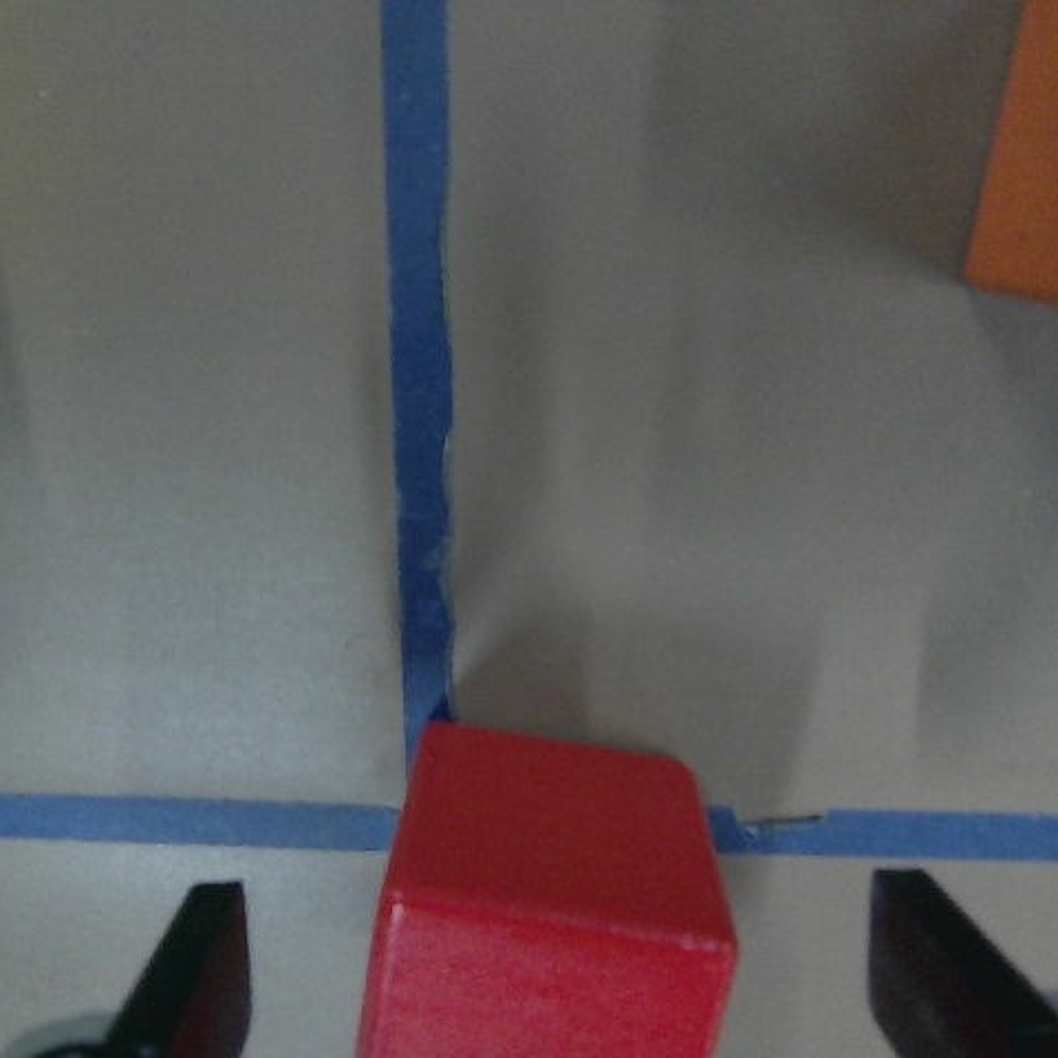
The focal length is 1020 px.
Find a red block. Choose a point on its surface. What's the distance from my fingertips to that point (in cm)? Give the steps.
Where the fingertips would meet: pixel (552, 900), depth ≈ 16.0 cm
Red block: pixel (556, 920), depth ≈ 13.9 cm
Forward = object depth - fingertip depth = 13.9 - 16.0 = -2.1 cm
Right of the fingertips ≈ -0.1 cm
Down from the fingertips ≈ -0.5 cm
Distance = sqrt(forward^2 + right^2 + down^2) = sqrt((-2.1)^2 + (-0.1)^2 + (-0.5)^2) = 2.2 cm
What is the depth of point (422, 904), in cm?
14.0
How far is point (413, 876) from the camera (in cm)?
14.3
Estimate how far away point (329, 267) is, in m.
0.164
